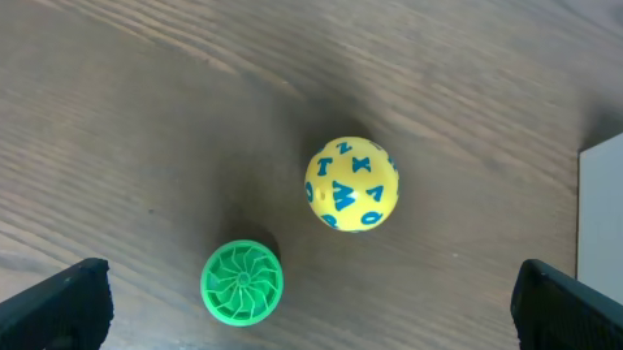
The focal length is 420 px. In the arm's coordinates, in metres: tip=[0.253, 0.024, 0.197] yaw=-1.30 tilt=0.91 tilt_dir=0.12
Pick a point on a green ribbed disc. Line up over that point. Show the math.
Green ribbed disc: at (241, 281)
Going straight down, the gripper lands at: (246, 313)
Offset right in the picture ≈ -0.004 m
Offset up in the picture ≈ 0.018 m
Picture right, in the arm's axes = (cos(yaw), sin(yaw)) = (cos(-1.30), sin(-1.30)) = (0.267, -0.964)
Picture up, in the arm's axes = (-sin(yaw), cos(yaw)) = (0.964, 0.267)
Move = offset right × picture right + offset up × picture up = -0.004 × (0.267, -0.964) + 0.018 × (0.964, 0.267) = (0.016, 0.009) m
New position = tip + move = (0.253, 0.024) + (0.016, 0.009) = (0.269, 0.033) m
Length of the move = √(0.016² + 0.009²) = 0.018 m
Lined up before the move (within 0.02 m)? 0.018 < 0.02, so yes
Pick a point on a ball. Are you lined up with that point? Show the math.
Ball: at (351, 185)
Going straight down, the gripper lands at: (246, 313)
Offset right in the picture ≈ 0.058 m
Offset up in the picture ≈ 0.073 m
Picture right, in the arm's axes = (cos(yaw), sin(yaw)) = (cos(-1.30), sin(-1.30)) = (0.267, -0.964)
Picture up, in the arm's axes = (-sin(yaw), cos(yaw)) = (0.964, 0.267)
Move = offset right × picture right + offset up × picture up = 0.058 × (0.267, -0.964) + 0.073 × (0.964, 0.267) = (0.086, -0.036) m
New position = tip + move = (0.253, 0.024) + (0.086, -0.036) = (0.339, -0.012) m
Length of the move = √(0.086² + (-0.036)²) = 0.093 m
Lined up (within 0.02 m)? 0.093 ≥ 0.02, so no
